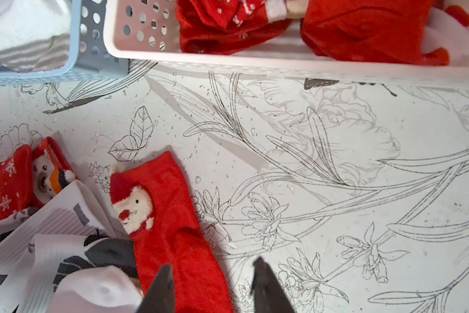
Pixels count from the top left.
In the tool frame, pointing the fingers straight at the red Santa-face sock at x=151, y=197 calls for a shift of 64 millimeters to the left and 118 millimeters down.
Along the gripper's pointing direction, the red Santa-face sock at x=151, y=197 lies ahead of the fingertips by 169 millimeters.
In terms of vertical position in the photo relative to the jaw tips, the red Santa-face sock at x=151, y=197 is further up.
